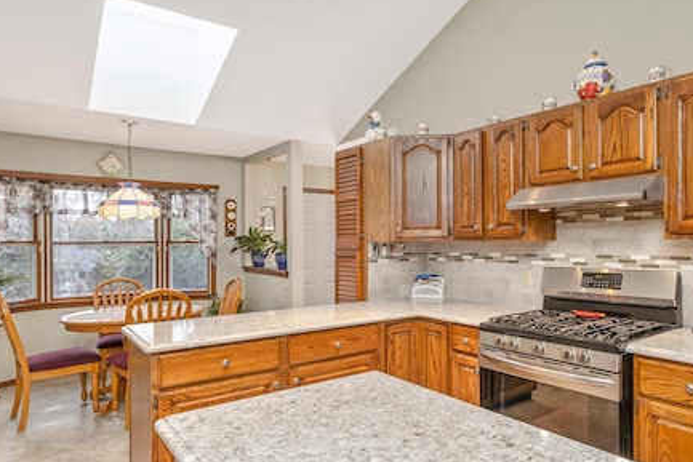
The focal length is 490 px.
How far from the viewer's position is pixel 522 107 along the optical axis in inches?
128

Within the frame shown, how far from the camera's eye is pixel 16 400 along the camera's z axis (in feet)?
14.0

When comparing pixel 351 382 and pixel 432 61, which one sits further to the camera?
pixel 432 61

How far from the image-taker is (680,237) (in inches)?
84.7

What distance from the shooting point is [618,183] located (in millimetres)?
2338

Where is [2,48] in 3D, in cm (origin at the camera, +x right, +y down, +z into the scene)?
(-217, -116, 345)

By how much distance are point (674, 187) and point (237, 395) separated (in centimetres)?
234

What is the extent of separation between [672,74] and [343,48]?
240cm

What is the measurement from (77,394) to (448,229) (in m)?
3.68

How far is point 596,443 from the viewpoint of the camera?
207cm

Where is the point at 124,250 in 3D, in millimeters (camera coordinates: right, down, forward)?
(-2405, 216, 5717)

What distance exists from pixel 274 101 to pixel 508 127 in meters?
2.24

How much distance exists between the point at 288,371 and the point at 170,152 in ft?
13.1

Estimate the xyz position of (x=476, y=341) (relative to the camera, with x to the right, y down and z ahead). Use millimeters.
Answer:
(745, 630, 2722)

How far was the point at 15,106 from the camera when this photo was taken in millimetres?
4098

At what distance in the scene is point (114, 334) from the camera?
458cm

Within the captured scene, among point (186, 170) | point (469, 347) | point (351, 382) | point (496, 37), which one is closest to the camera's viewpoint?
point (351, 382)

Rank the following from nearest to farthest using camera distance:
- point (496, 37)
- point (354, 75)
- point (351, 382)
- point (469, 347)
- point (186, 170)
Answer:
point (351, 382), point (469, 347), point (496, 37), point (354, 75), point (186, 170)

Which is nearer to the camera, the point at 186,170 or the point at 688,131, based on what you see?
the point at 688,131

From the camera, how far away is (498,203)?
3.04 m

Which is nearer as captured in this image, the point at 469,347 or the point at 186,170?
the point at 469,347

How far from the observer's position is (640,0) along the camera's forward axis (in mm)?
2573

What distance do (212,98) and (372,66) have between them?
4.50 feet
